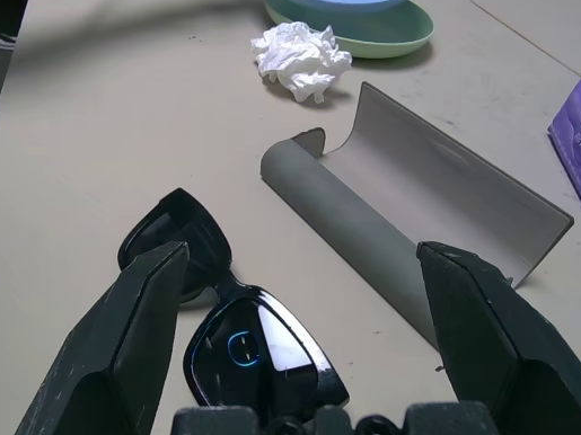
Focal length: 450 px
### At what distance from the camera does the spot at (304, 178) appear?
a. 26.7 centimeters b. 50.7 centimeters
a. 26.7 centimeters

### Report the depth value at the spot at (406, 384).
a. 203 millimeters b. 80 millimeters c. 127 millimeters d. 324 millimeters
a. 203 millimeters

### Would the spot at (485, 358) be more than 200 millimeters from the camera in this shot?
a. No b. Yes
a. No

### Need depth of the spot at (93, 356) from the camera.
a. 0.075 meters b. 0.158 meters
a. 0.075 meters

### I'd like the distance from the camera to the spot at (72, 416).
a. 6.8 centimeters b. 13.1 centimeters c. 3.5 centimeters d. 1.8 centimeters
a. 6.8 centimeters

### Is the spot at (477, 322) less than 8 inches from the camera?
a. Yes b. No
a. Yes

